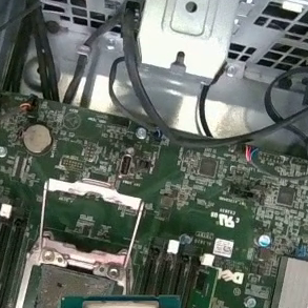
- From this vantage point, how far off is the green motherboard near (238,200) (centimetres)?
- 29.5 centimetres.
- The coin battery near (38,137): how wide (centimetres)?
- 2.1 centimetres.
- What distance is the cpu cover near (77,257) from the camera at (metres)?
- 0.285 metres.
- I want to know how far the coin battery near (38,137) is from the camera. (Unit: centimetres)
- 29.4 centimetres.
